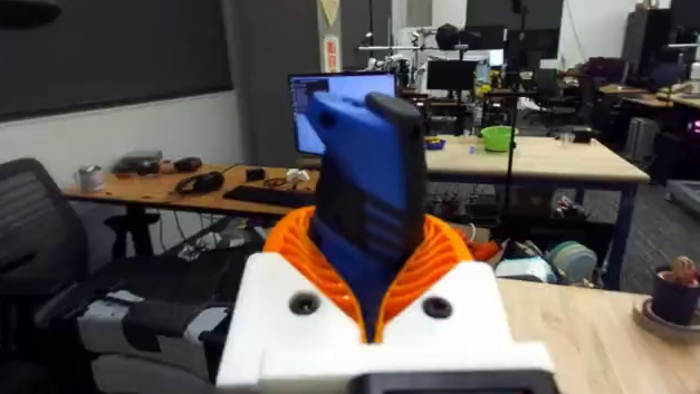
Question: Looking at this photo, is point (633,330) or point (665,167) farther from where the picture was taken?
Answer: point (665,167)

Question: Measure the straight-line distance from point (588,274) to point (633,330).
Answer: approx. 0.37 meters

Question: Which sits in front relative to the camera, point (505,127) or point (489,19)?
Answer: point (505,127)

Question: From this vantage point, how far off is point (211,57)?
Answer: approx. 2.84 meters

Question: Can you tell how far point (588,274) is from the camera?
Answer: approx. 1.09 meters

